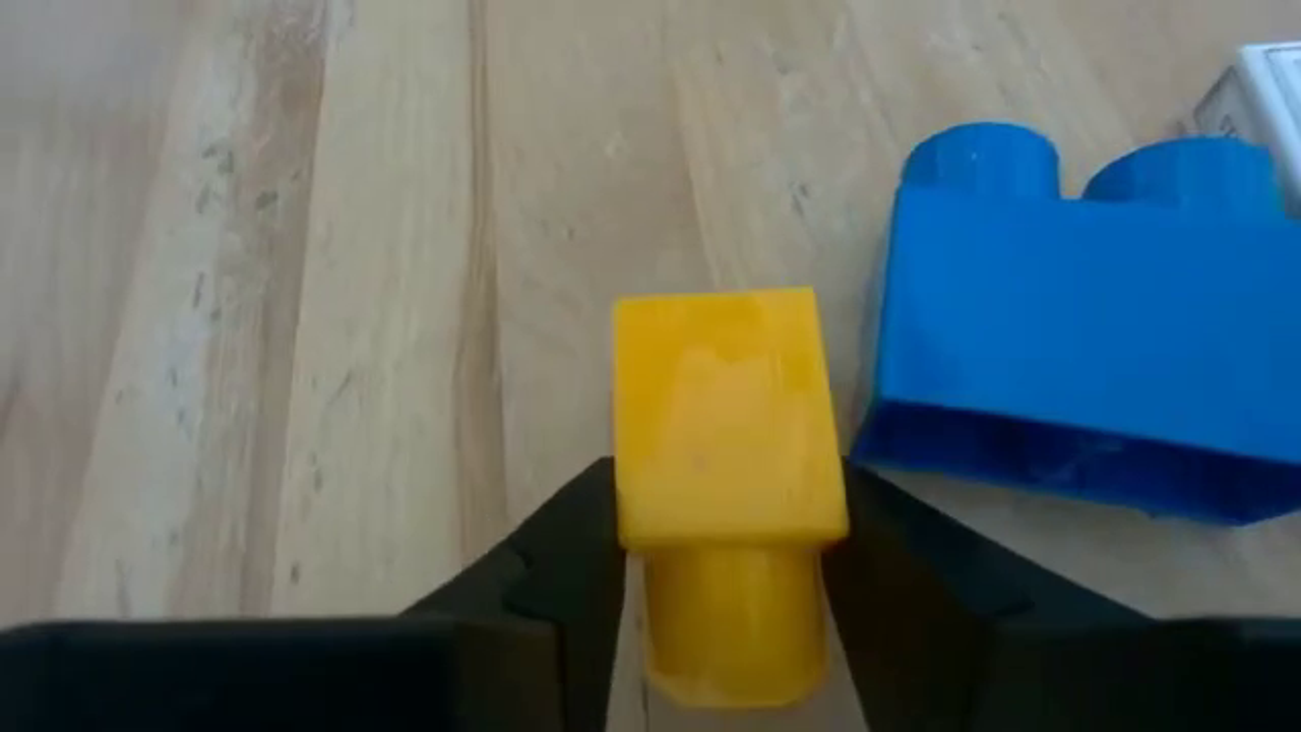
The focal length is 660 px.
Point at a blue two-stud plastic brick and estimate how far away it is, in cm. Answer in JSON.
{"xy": [1090, 338], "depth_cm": 9.1}
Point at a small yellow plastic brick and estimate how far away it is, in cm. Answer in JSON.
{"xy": [728, 480], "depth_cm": 9.0}
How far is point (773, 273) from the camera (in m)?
0.137
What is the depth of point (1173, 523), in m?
0.108
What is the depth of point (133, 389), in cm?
14.8
